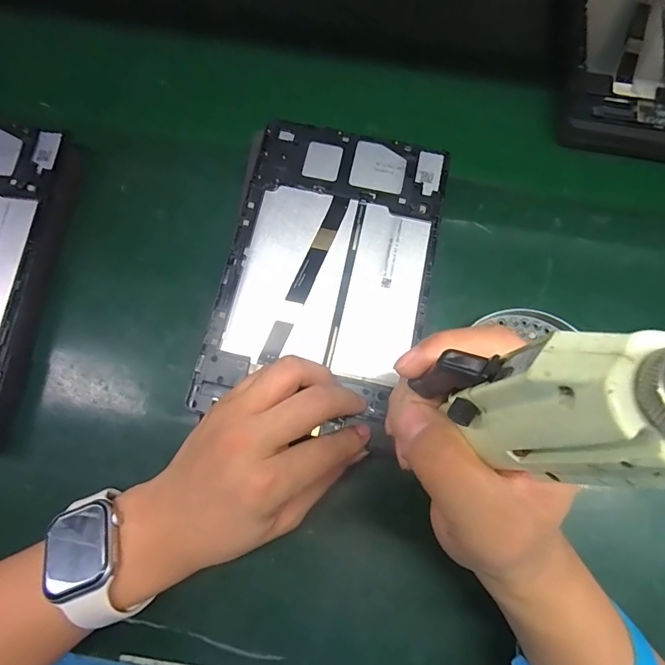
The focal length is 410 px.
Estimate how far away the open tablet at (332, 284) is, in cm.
30.8
